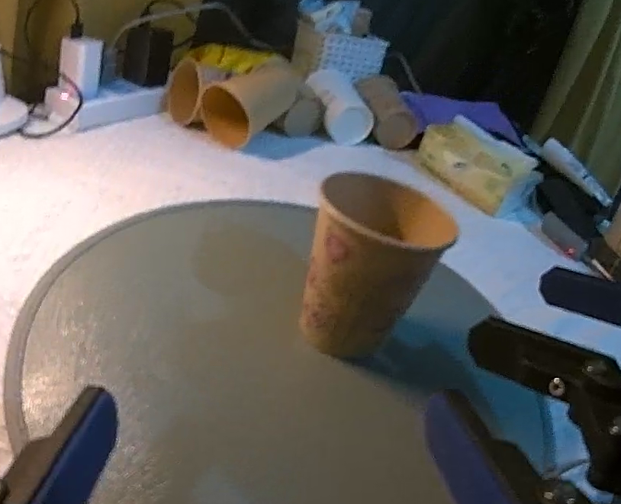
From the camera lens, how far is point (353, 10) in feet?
1.803

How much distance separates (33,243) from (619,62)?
1247mm

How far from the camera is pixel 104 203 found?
315 millimetres

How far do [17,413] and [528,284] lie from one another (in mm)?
385

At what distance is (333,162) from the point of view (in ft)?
1.571

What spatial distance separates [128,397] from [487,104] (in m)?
0.702

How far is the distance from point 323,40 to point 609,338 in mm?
453

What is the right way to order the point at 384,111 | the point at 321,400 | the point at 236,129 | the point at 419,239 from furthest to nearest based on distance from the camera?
the point at 384,111
the point at 236,129
the point at 419,239
the point at 321,400

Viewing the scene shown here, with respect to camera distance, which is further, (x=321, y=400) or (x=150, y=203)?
(x=150, y=203)

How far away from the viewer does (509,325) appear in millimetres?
145

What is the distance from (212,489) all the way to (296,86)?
42.4 centimetres

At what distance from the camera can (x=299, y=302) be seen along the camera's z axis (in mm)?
279

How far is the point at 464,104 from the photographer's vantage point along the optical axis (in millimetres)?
688

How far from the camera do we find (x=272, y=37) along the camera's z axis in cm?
67.1

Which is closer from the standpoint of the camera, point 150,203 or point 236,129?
point 150,203

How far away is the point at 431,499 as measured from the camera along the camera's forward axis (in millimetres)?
187

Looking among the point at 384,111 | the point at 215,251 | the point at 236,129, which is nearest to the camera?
the point at 215,251

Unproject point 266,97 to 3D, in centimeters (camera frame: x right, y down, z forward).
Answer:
(-4.0, -14.9, 43.2)

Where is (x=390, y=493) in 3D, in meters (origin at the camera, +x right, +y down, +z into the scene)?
(0.037, 0.106, 0.185)

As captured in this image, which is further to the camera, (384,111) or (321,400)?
(384,111)

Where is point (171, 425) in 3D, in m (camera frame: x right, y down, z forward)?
(-0.059, 0.075, 0.186)

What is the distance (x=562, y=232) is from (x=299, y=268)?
31.4 cm

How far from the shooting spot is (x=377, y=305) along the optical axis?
222mm
